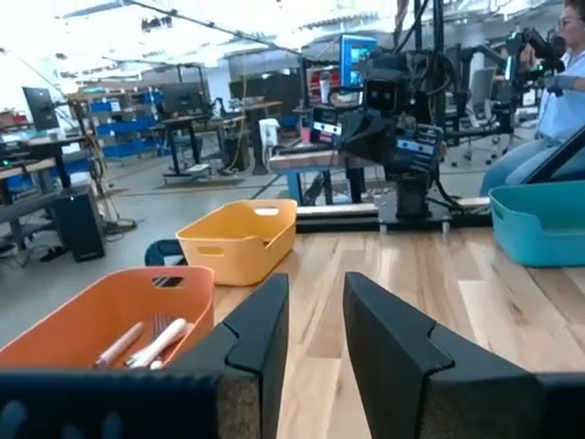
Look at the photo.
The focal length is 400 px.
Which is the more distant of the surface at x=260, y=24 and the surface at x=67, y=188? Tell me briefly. The surface at x=260, y=24.
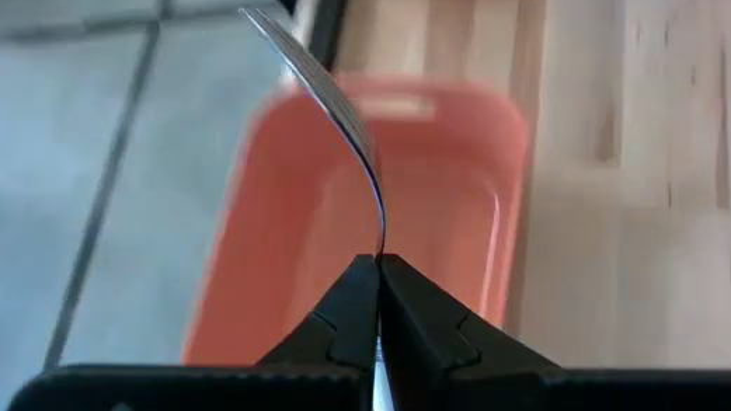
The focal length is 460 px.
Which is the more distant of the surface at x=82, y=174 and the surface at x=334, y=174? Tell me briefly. The surface at x=82, y=174.
